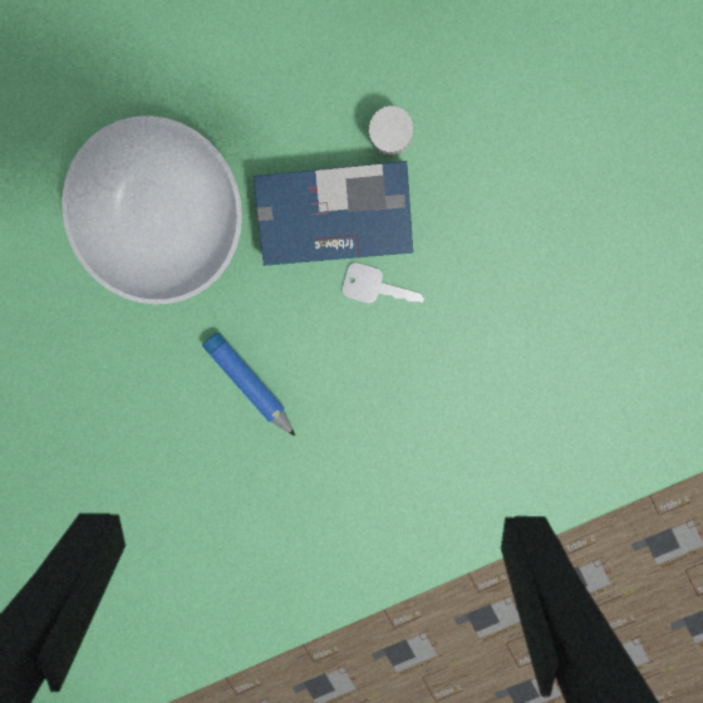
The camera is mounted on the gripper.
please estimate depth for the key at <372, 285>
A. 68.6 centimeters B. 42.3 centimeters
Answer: B
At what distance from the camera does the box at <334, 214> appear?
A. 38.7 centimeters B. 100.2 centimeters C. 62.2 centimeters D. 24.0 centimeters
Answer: A
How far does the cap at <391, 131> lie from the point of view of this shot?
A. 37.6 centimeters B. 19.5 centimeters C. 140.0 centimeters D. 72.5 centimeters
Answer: A
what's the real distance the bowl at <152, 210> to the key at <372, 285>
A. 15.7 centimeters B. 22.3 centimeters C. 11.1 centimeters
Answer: A
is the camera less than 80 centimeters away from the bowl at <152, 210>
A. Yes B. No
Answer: A
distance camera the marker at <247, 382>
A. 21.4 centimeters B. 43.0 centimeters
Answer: B
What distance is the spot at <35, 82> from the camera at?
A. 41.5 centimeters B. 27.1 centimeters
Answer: A
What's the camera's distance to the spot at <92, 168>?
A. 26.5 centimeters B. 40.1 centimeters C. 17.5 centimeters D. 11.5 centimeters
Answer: B
